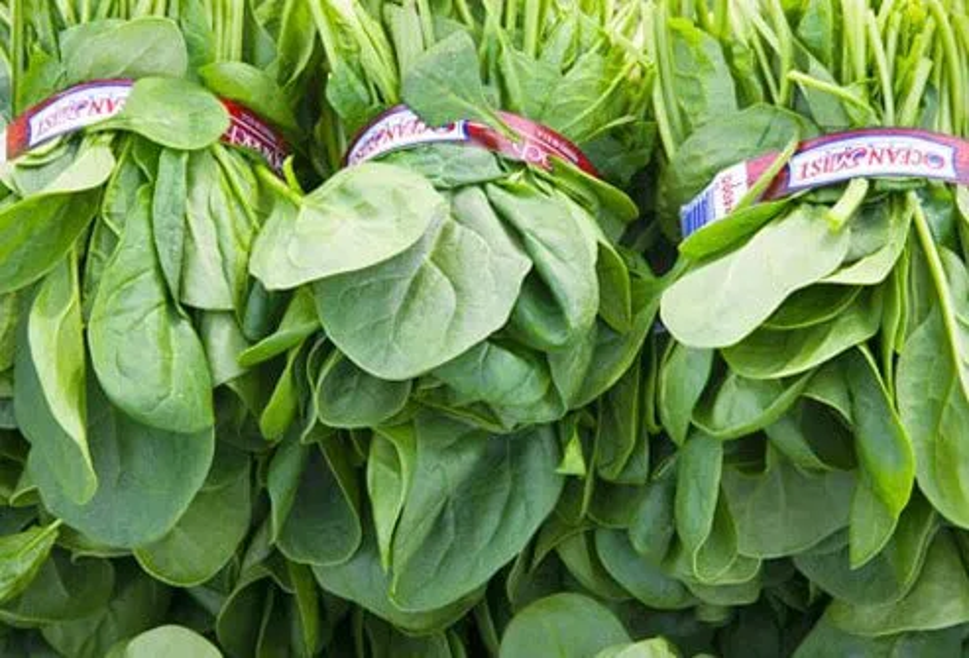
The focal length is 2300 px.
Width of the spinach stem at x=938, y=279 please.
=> Looks like 0.4 cm.
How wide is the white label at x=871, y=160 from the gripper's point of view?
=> Somewhere near 1.3 cm.
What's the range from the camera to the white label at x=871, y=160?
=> The camera is 73.5 cm from the white label at x=871, y=160.
